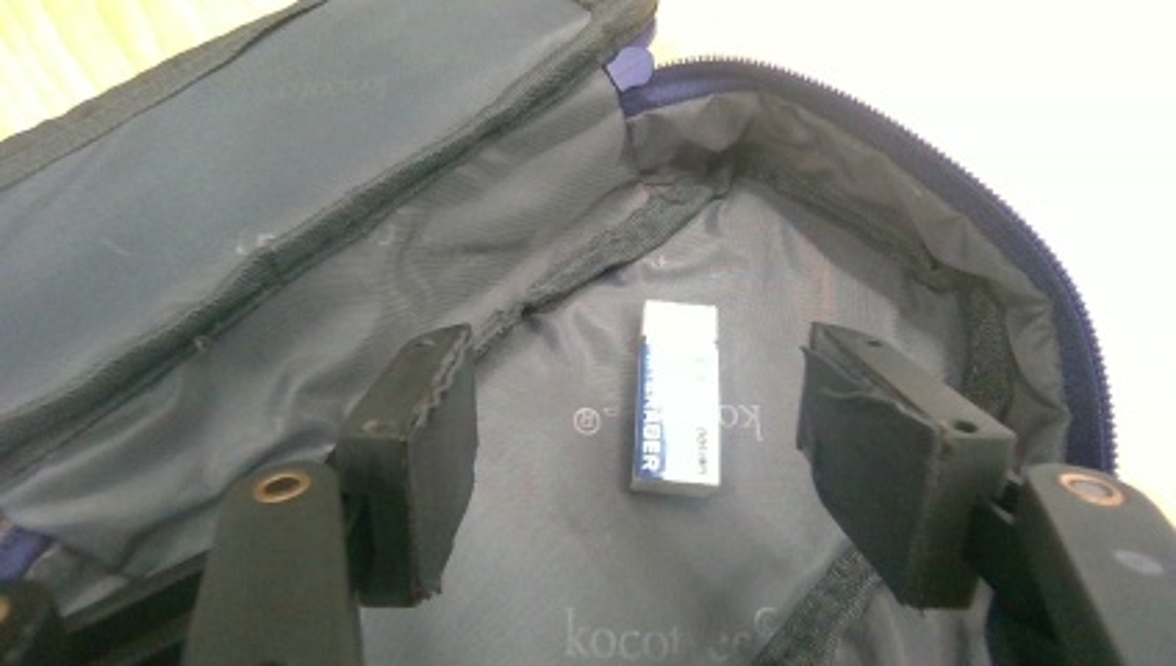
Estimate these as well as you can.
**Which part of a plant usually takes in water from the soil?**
The roots

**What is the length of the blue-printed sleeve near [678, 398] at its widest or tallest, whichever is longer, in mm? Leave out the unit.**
44

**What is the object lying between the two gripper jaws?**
It looks like an eraser in a printed sleeve.

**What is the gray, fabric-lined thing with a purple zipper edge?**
It looks like an open zippered bag or case.

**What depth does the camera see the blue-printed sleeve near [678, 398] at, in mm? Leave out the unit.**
133

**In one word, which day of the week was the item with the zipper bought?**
Unknown

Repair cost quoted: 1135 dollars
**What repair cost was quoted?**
The quoted repair cost was 1135 dollars.

